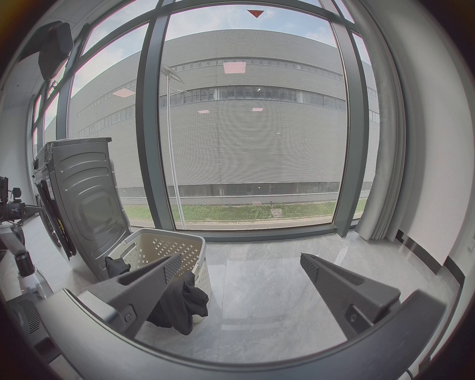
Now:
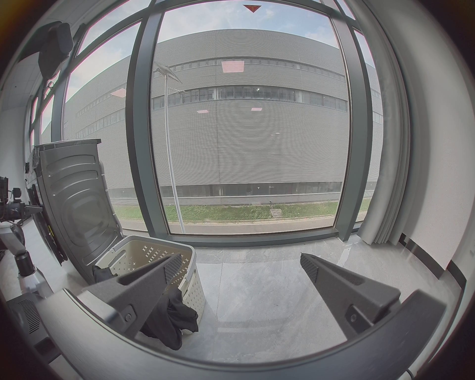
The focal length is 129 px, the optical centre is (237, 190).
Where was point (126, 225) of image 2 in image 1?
[132, 223]
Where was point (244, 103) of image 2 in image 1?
[247, 104]
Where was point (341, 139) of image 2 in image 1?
[339, 139]
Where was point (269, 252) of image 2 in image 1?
[271, 246]
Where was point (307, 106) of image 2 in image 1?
[307, 106]
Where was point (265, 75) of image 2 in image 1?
[267, 78]
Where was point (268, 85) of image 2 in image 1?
[269, 85]
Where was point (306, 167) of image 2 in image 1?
[306, 165]
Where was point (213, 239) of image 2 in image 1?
[217, 234]
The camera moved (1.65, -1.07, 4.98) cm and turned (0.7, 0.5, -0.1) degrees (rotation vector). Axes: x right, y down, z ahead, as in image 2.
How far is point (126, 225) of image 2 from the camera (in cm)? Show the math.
Same point in image 1: (132, 223)
Lens distortion: too large to triangulate
Depth by eye ≈ 94.5 cm
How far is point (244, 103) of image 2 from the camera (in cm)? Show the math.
Same point in image 1: (247, 104)
Lens distortion: too large to triangulate
Depth by eye ≈ 68.4 cm
